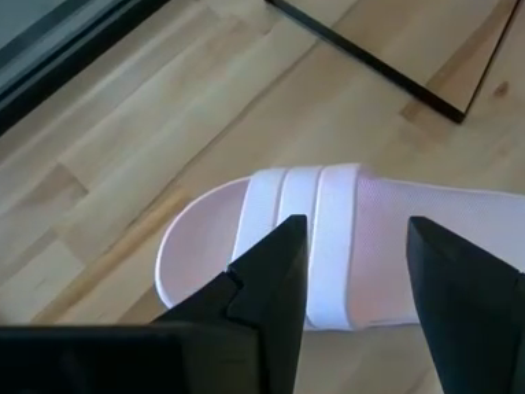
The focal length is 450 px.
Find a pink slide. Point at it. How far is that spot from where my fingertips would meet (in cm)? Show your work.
Where the fingertips would meet: at (359, 234), depth ≈ 11.0 cm
Pink slide: at (358, 206), depth ≈ 25.9 cm
Ahead = object depth - fingertip depth = 25.9 - 11.0 = 14.9 cm
Right of the fingertips ≈ 1.3 cm
Down from the fingertips ≈ 1.0 cm
Distance = √(ahead² + right² + down²) = √(14.9² + 1.3² + 1.0²) = 15.0 cm
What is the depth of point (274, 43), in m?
0.378
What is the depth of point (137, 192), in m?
0.332
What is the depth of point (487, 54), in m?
0.359
